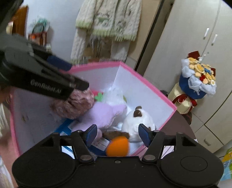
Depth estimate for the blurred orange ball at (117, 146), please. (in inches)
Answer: 7.0 in
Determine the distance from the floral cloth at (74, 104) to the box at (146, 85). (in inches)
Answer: 7.0 in
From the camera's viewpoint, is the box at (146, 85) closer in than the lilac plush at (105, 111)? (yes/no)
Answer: no
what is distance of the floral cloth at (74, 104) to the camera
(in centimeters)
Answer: 19.3 cm
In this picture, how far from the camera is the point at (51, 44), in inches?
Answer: 40.6 in
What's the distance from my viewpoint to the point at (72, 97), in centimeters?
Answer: 19.3 cm
